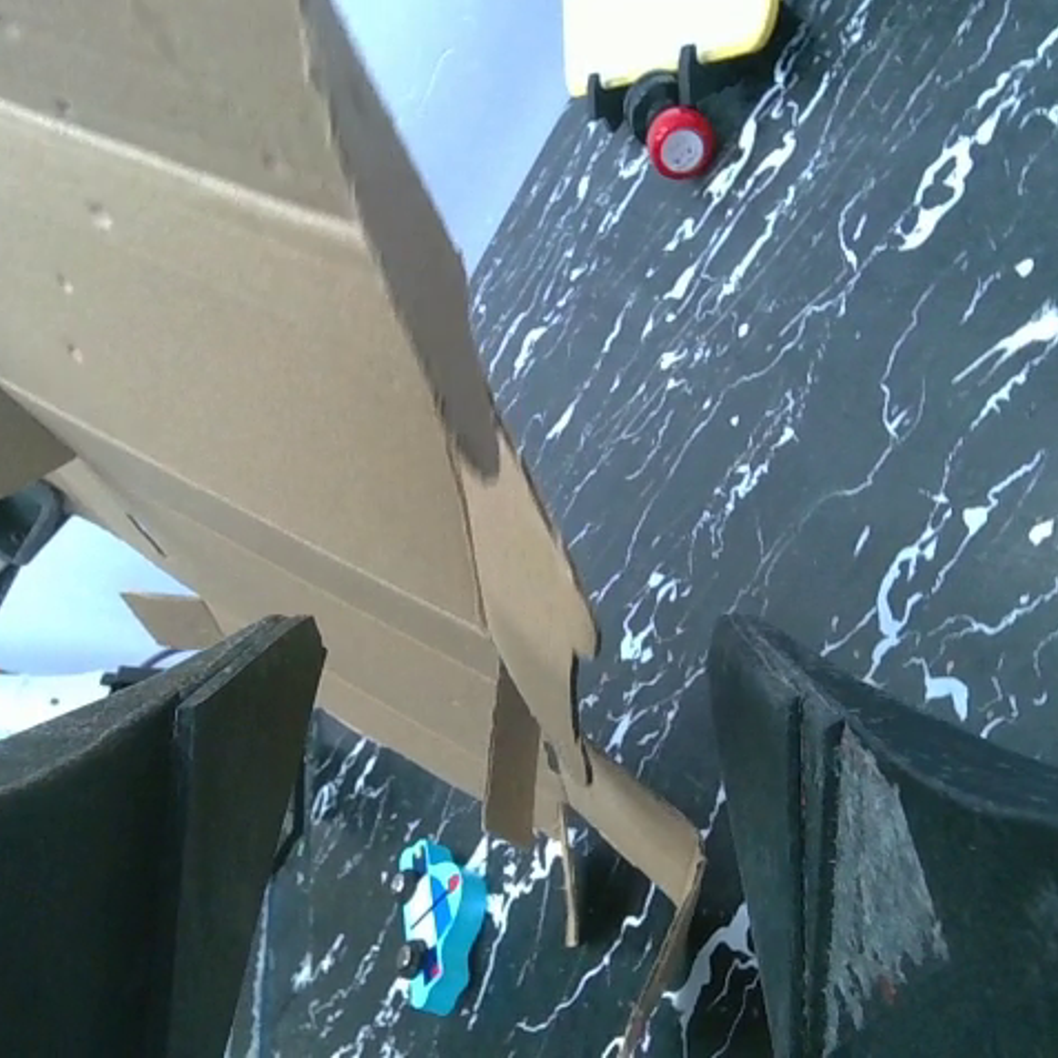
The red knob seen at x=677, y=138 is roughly 35 mm across.
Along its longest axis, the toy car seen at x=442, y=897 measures 74 mm.
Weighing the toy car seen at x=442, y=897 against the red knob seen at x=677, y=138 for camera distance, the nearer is the toy car.
